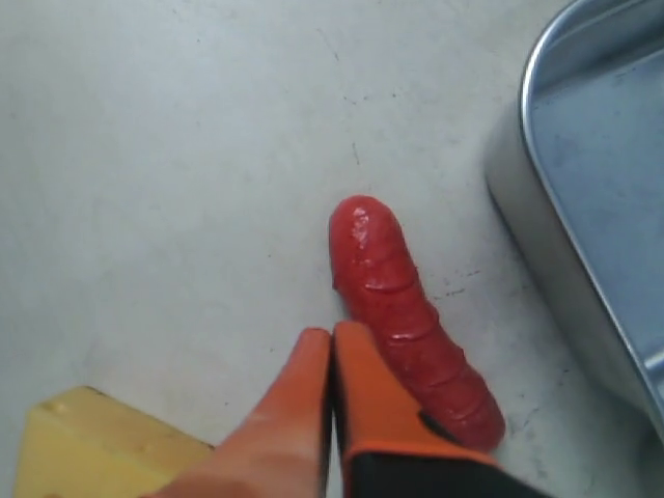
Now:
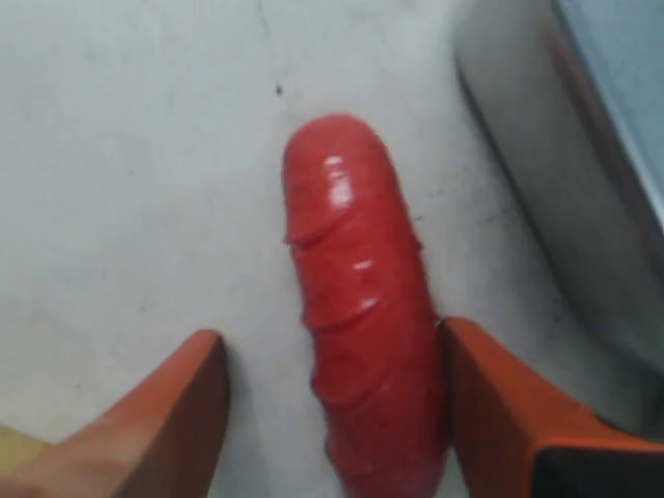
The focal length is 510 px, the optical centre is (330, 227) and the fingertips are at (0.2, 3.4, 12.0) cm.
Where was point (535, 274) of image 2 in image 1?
[548, 335]
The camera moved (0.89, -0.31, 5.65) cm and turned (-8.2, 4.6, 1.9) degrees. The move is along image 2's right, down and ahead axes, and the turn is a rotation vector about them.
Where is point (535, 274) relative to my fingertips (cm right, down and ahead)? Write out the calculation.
Same point in image 1: (548, 335)
Lens distortion: small
Without the rotation = (548, 335) rotated by (8.2, -4.6, -1.9) degrees = (500, 252)
Parallax in x = 500 − 535 = -35 px
Pixels from centre = 500 − 330 = 170 px
Depth = (focal length × move right − pixels from centre × move ahead) ÷ parallax = (510 × 0.89 − 170 × 5.65) ÷ (-35) = (453.9 − 960.5) ÷ (-35) = -506.6 ÷ (-35) = 14.5 cm
Right of the camera = (x − centre x) × depth ÷ focal length = (535 − 330) × 14.5 ÷ 510 = 5.8 cm
Down from the camera = (y − centre y) × depth ÷ focal length = (274 − 227) × 14.5 ÷ 510 = 1.3 cm
From the fingertips = (right, down, depth) − fingertips = (5.8, 1.3, 14.5) − (0.2, 3.4, 12.0) = (5.6, -2.1, 2.5) cm
If I closed now, would that point be between the fingertips? no
